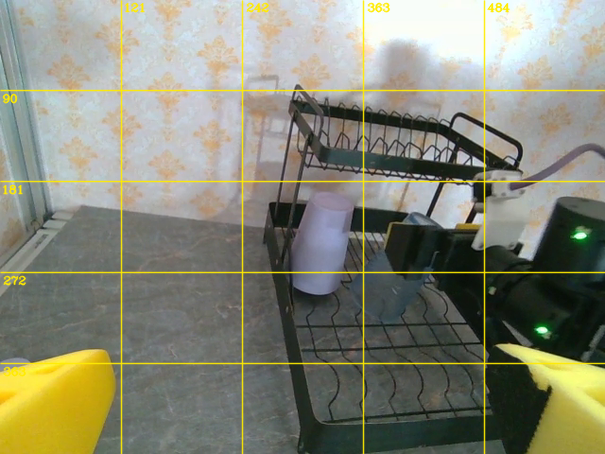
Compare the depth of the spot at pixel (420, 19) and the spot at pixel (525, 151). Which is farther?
The spot at pixel (525, 151)
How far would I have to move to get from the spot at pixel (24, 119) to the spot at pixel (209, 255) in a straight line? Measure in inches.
13.6 inches
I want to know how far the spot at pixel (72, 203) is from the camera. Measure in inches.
25.9 inches
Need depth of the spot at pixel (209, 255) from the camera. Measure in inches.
23.7 inches
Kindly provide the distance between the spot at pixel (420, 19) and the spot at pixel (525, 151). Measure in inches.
12.1 inches
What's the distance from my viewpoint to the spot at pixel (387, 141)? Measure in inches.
25.0 inches
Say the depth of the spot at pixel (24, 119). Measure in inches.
22.0 inches
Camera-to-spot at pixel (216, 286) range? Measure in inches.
21.4 inches
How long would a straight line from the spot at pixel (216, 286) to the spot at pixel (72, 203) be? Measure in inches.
13.0 inches
